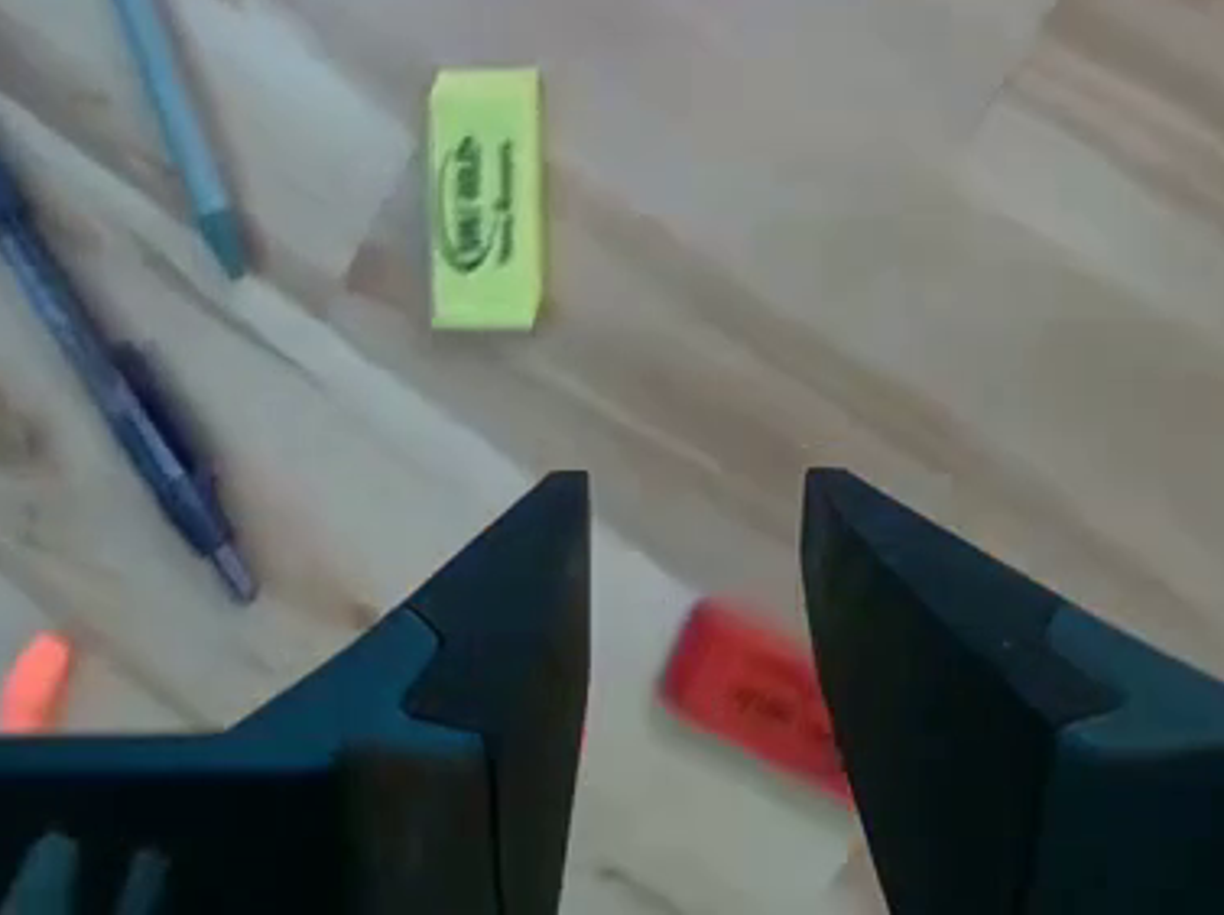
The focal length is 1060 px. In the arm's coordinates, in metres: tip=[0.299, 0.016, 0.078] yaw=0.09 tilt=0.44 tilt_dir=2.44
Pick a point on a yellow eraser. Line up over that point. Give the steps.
Yellow eraser: at (485, 199)
Spot straight below the gripper: (815, 412)
Offset right in the image ~ -0.061 m
Offset up in the image ~ 0.040 m
Image right, in the arm's axes = (cos(yaw), sin(yaw)) = (cos(0.09), sin(0.09)) = (0.996, 0.090)
Image up, in the arm's axes = (-sin(yaw), cos(yaw)) = (-0.090, 0.996)
Move = offset right * image right + offset up * image up = -0.061 * (0.996, 0.090) + 0.040 * (-0.090, 0.996) = (-0.064, 0.034) m
Target = tip + move = (0.299, 0.016) + (-0.064, 0.034) = (0.235, 0.050) m
Length of the move = sqrt((-0.064)**2 + 0.034**2) = 0.072 m
Lined up to begin with (within 0.02 m)? 0.072 >= 0.02, so no
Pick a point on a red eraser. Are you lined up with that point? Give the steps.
Red eraser: at (758, 699)
Spot straight below the gripper: (815, 412)
Offset right in the image ~ -0.010 m
Offset up in the image ~ -0.052 m
Image right, in the arm's axes = (cos(yaw), sin(yaw)) = (cos(0.09), sin(0.09)) = (0.996, 0.090)
Image up, in the arm's axes = (-sin(yaw), cos(yaw)) = (-0.090, 0.996)
Move = offset right * image right + offset up * image up = -0.010 * (0.996, 0.090) + (-0.052) * (-0.090, 0.996) = (-0.005, -0.053) m
Target = tip + move = (0.299, 0.016) + (-0.005, -0.053) = (0.294, -0.037) m
Length of the move = sqrt((-0.005)**2 + (-0.053)**2) = 0.053 m
Lined up (within 0.02 m)? 0.053 >= 0.02, so no
